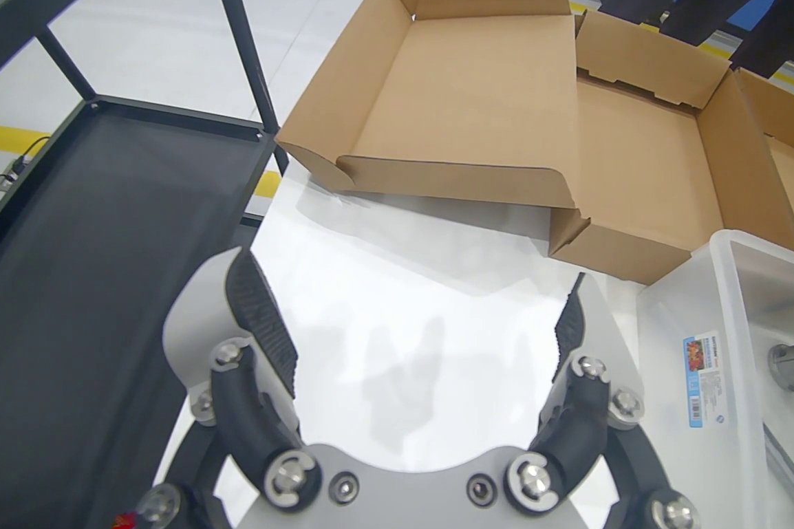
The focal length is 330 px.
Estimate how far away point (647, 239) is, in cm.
24.2
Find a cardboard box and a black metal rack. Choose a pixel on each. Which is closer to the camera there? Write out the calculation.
Cardboard box: pixel (446, 88), depth ~ 34.6 cm
Black metal rack: pixel (73, 277), depth ~ 42.9 cm
Depths: 34.6 < 42.9
Closer: cardboard box
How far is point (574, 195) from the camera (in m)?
0.256
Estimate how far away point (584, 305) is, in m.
0.102
